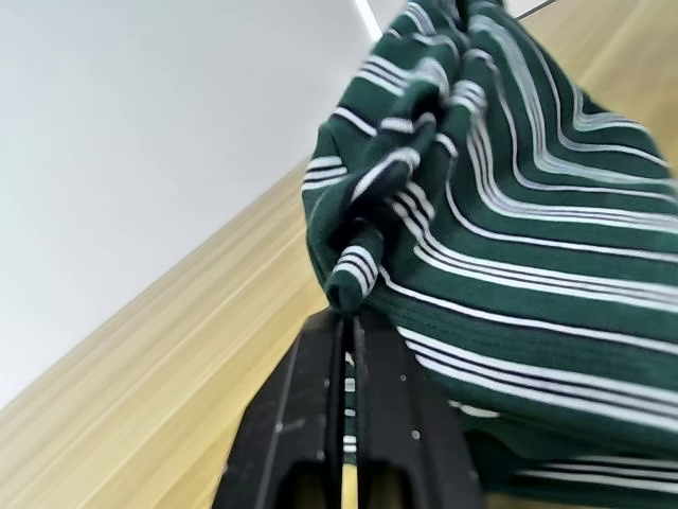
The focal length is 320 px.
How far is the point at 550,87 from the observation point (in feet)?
0.661

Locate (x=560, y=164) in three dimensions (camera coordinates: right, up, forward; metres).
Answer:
(0.136, 0.069, 0.201)

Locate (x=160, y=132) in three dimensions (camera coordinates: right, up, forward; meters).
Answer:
(-0.339, 0.264, 0.595)

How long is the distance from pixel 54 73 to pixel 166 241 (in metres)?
0.303

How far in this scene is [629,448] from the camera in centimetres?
11.0

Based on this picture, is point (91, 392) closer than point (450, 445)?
No

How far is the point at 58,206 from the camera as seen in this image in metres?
0.519

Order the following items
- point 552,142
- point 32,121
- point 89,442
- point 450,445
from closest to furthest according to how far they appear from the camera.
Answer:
1. point 450,445
2. point 552,142
3. point 89,442
4. point 32,121

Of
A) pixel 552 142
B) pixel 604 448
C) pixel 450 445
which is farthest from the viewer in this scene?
pixel 552 142

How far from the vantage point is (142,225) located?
0.599 metres

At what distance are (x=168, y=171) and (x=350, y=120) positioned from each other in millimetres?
607

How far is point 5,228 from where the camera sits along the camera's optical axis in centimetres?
48.4

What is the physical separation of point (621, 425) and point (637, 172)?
146 mm

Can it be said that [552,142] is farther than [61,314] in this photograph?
No

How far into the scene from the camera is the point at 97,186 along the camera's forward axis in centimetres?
55.0

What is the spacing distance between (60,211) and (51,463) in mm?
403

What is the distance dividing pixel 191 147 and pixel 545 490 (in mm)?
714

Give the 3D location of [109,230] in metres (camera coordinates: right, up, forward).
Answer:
(-0.413, 0.078, 0.568)

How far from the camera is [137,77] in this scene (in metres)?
0.561

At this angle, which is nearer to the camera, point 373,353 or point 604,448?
point 373,353

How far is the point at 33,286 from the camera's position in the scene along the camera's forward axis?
1.692ft

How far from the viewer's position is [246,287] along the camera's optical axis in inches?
15.20

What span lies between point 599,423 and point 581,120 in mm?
206
